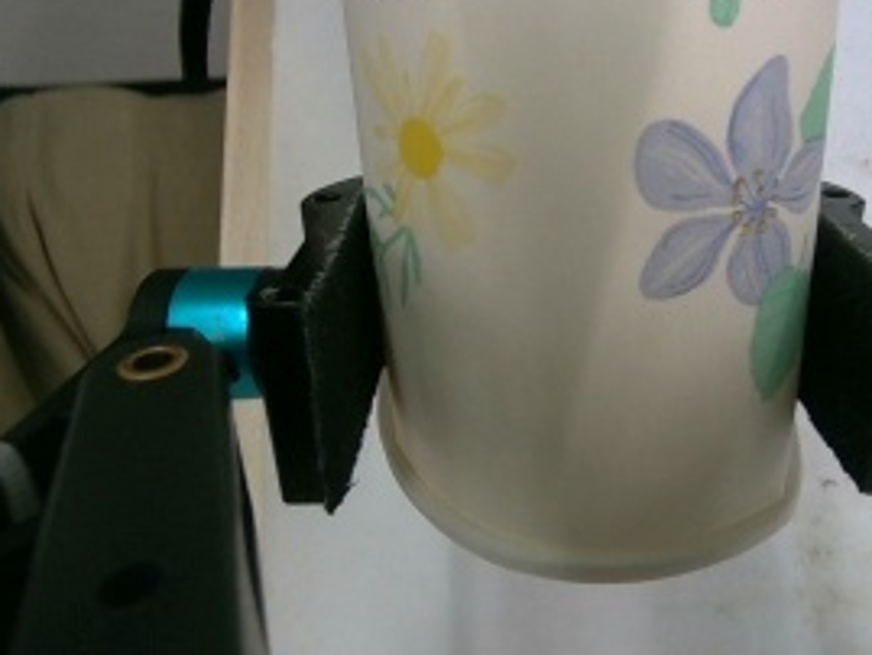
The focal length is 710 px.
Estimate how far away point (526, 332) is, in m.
0.08
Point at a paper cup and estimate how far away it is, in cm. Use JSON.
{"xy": [591, 14], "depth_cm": 7.1}
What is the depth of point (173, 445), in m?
0.06
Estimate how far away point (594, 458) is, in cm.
8.4
